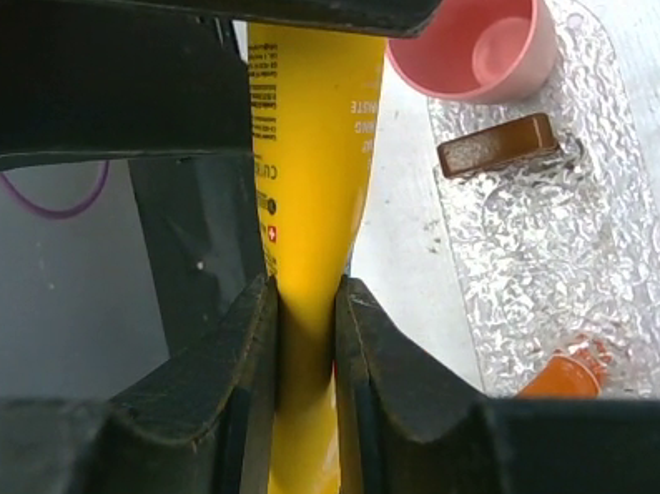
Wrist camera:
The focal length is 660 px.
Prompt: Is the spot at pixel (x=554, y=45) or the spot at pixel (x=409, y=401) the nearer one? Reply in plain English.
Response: The spot at pixel (x=409, y=401), it seems.

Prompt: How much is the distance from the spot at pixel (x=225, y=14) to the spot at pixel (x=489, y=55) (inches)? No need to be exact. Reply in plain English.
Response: About 14 in.

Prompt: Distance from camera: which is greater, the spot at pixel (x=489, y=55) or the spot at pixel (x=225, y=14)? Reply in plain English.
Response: The spot at pixel (x=489, y=55) is more distant.

